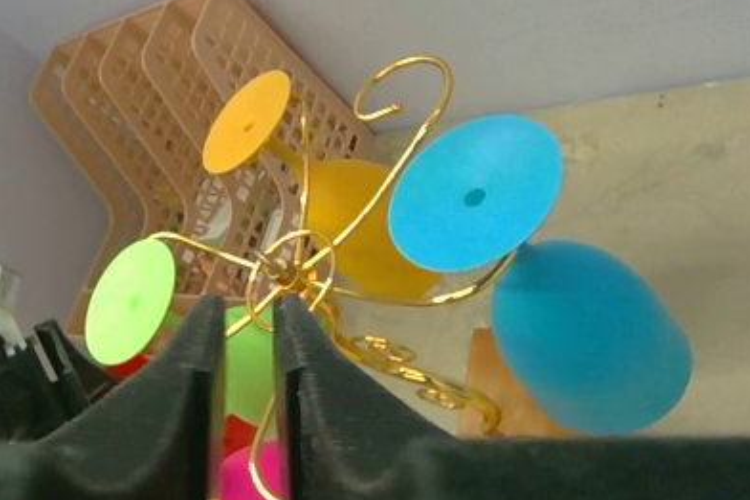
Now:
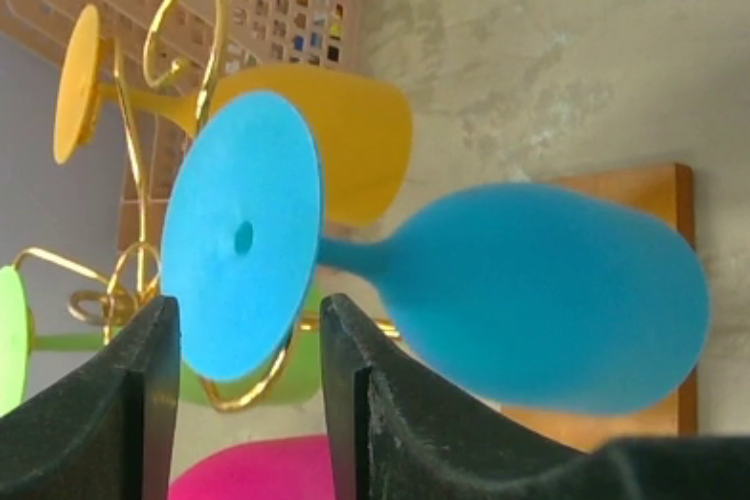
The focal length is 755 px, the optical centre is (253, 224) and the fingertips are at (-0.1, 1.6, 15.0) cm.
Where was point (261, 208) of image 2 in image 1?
[496, 180]
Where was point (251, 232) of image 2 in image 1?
[483, 195]
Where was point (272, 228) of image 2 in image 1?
[504, 196]
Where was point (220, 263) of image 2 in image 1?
[452, 212]
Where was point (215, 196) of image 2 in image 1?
[456, 168]
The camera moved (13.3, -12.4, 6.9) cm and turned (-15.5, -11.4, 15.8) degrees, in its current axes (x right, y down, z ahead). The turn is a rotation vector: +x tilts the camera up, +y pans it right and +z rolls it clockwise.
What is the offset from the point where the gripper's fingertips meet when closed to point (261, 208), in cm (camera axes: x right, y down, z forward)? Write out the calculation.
Same point in image 1: (496, 180)
Lens distortion: small
Corrected for the turn = (496, 180) rotated by (15.5, 11.4, -15.8) degrees = (643, -147)
Shift in x = 643 - 261 = 382 px
Pixels from centre = 643 - 253 = 390 px
Depth = (focal length * move right - pixels from centre * move ahead) / shift = (755 * 13.3 - 390 * 6.9) / 382 = (10041.5 - 2691) / 382 = 7350.5 / 382 = 19.2 cm
Right of the camera = (x - centre x) * depth / focal length = (261 - 253) * 19.2 / 755 = 0.2 cm
Down from the camera = (y - centre y) * depth / focal length = (208 - 224) * 19.2 / 755 = -0.4 cm
From the fingertips = (right, down, depth) - fingertips = (0.2, -0.4, 19.2) - (-0.1, 1.6, 15.0) = (0.3, -2.0, 4.2) cm
Between the fingers? no
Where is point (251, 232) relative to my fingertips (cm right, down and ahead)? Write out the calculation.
Same point in image 1: (483, 195)
Lens distortion: small
Corrected for the turn = (483, 195) rotated by (15.5, 11.4, -15.8) degrees = (630, -123)
Shift in x = 630 - 251 = 379 px
Pixels from centre = 630 - 253 = 377 px
Depth = (focal length * move right - pixels from centre * move ahead) / shift = (755 * 13.3 - 377 * 6.9) / 379 = (10041.5 - 2601.3) / 379 = 7440.2 / 379 = 19.6 cm
Right of the camera = (x - centre x) * depth / focal length = (251 - 253) * 19.6 / 755 = -0.1 cm
Down from the camera = (y - centre y) * depth / focal length = (232 - 224) * 19.6 / 755 = 0.2 cm
From the fingertips = (right, down, depth) - fingertips = (-0.1, 0.2, 19.6) - (-0.1, 1.6, 15.0) = (0.0, -1.4, 4.6) cm
Between the fingers? no
